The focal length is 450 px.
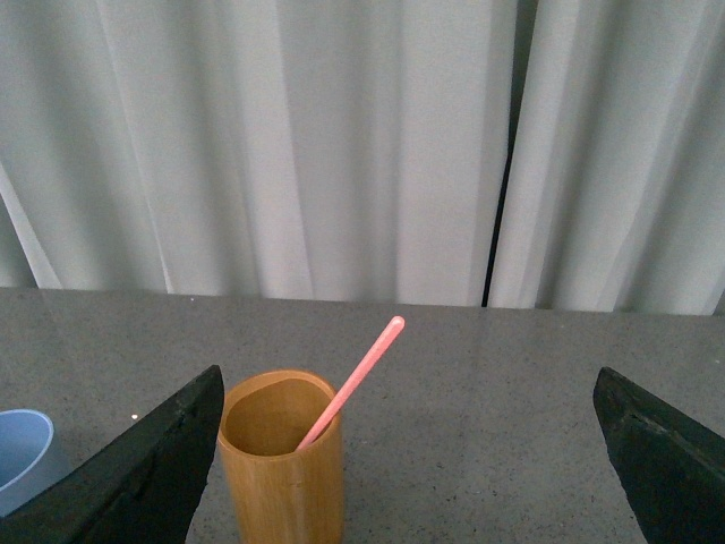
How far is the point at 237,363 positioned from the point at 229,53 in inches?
13.99

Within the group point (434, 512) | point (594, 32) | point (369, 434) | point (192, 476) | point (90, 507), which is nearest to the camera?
point (90, 507)

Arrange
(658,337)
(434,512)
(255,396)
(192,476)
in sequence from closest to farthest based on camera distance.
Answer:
(192,476), (255,396), (434,512), (658,337)

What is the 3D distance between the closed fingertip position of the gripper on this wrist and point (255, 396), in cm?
24.0

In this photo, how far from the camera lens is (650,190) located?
0.546m

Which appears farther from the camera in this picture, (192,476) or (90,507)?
(192,476)

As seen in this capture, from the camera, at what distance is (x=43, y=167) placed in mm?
580

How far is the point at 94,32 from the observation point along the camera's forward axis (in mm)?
509

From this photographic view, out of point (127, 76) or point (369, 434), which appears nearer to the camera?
point (369, 434)

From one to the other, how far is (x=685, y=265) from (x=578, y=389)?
274 millimetres

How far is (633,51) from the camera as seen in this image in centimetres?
48.5

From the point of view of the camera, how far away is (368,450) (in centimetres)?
42.4

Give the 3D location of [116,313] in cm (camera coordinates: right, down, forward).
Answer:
(-34.4, 4.9, 62.3)

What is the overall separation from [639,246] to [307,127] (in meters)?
0.459

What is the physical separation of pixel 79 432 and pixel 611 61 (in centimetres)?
68.9

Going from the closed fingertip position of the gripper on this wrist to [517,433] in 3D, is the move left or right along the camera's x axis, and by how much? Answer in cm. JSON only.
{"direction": "right", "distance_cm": 14.3}

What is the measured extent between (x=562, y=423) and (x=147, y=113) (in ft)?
1.878

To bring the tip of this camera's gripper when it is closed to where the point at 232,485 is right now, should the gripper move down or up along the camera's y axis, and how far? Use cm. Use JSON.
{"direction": "down", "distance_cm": 10.8}

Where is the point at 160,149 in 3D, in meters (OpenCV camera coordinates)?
(-0.249, -0.158, 0.549)

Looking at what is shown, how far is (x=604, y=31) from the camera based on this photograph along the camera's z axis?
19.10 inches

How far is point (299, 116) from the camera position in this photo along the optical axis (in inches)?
20.09

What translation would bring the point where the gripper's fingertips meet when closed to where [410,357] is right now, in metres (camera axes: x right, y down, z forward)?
(0.049, 0.073, 0.444)

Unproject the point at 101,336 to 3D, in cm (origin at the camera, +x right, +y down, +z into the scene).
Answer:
(-34.0, 7.5, 58.0)

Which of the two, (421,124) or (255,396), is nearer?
(255,396)

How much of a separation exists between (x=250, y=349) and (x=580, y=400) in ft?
1.253

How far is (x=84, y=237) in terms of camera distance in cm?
63.9

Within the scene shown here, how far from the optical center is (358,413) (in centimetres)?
46.6
